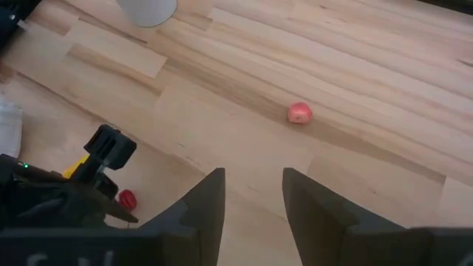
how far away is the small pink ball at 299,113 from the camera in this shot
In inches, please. 12.6
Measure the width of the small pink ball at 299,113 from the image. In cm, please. 3.0
